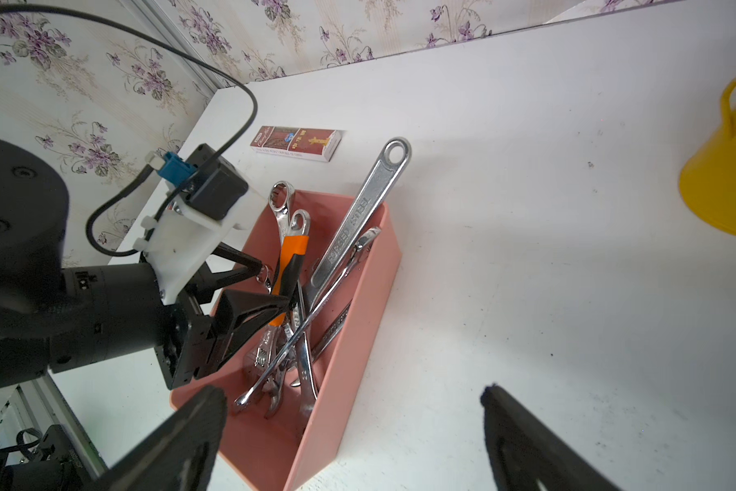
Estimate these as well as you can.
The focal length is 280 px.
Input: What lateral offset separates the orange-and-black sleeve at (288, 258) from the gripper's fingertips?
1. right by 6cm
2. left by 6cm
Output: 2
Input: The orange-and-black sleeve at (288, 258) — depth?
1. 45cm
2. 29cm
Output: 2
